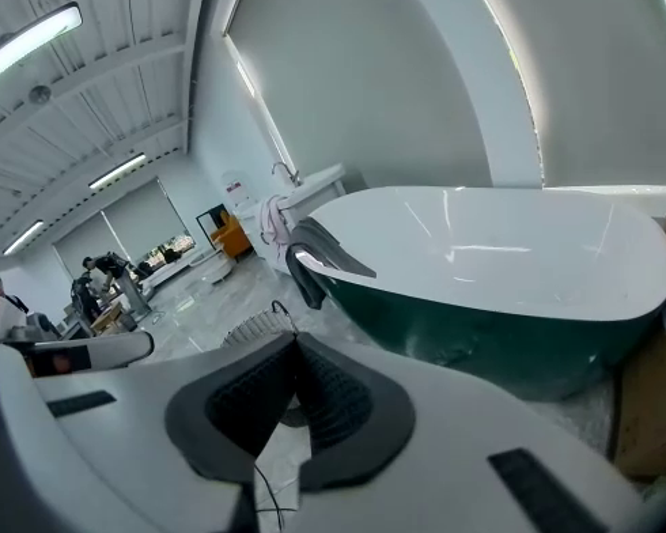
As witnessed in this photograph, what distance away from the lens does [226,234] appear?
2.94m

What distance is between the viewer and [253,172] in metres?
2.09

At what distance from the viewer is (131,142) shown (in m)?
2.01

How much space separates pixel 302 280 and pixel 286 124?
4.704 feet

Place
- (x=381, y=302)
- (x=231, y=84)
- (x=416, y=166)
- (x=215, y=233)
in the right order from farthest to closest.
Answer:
(x=215, y=233) → (x=231, y=84) → (x=416, y=166) → (x=381, y=302)

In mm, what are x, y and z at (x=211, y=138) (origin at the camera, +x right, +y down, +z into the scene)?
(-1825, -1947, 2397)

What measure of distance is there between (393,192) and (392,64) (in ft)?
2.19

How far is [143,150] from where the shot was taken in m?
2.64

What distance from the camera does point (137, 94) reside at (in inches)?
53.04

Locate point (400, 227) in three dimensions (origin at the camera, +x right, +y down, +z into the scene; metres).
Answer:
(0.353, -0.195, 1.048)

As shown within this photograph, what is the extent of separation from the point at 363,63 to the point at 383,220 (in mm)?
877

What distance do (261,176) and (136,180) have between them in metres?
4.12

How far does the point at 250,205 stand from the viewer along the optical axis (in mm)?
2544

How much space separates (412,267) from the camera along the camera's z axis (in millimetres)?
1052

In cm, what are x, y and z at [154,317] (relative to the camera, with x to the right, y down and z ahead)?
(-279.9, 92.6, 254.4)

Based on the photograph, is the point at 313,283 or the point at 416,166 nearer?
the point at 313,283

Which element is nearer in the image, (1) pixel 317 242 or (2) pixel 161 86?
(1) pixel 317 242

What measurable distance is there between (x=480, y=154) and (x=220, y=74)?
2423mm

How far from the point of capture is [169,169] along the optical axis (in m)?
3.64

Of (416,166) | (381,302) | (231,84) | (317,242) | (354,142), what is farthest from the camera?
(231,84)

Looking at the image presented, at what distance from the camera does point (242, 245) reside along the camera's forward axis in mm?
3122

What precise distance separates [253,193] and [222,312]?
1564mm

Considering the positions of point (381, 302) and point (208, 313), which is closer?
point (381, 302)
